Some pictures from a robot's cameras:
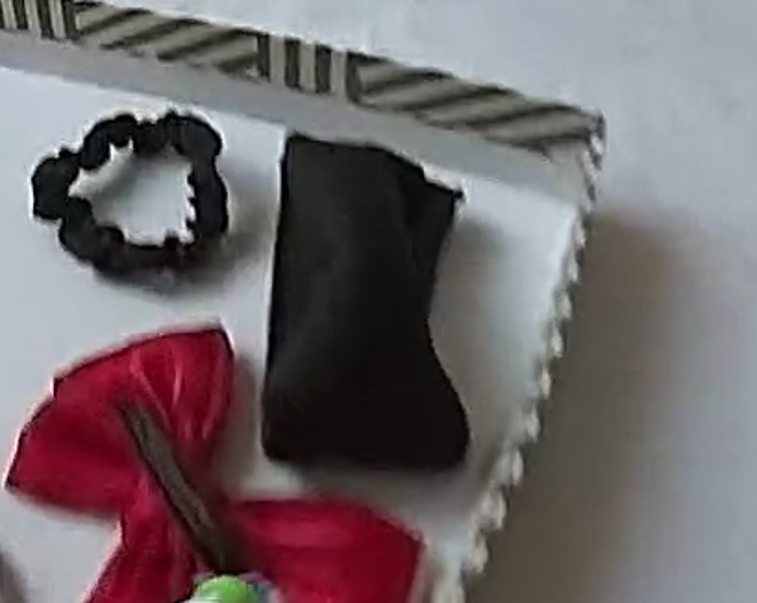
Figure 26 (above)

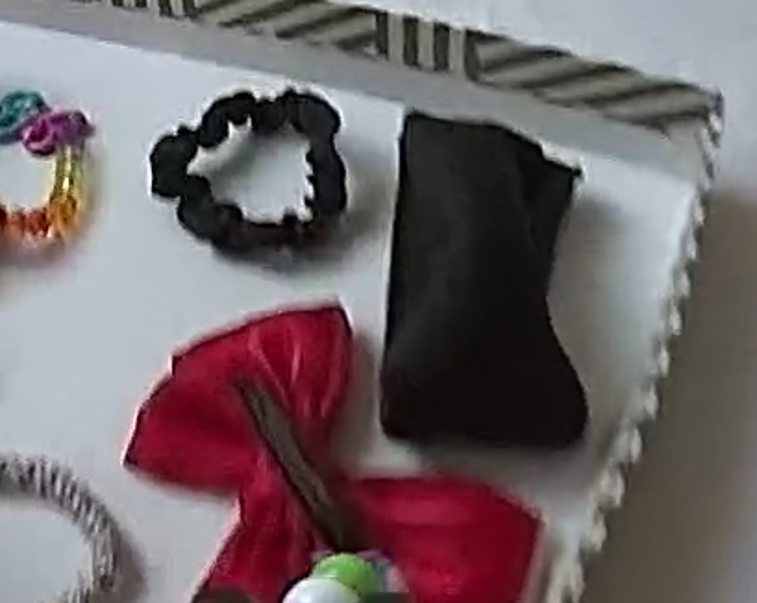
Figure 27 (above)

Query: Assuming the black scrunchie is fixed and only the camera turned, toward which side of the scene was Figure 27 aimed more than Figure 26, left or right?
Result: Left.
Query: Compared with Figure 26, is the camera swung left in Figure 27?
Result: Yes.
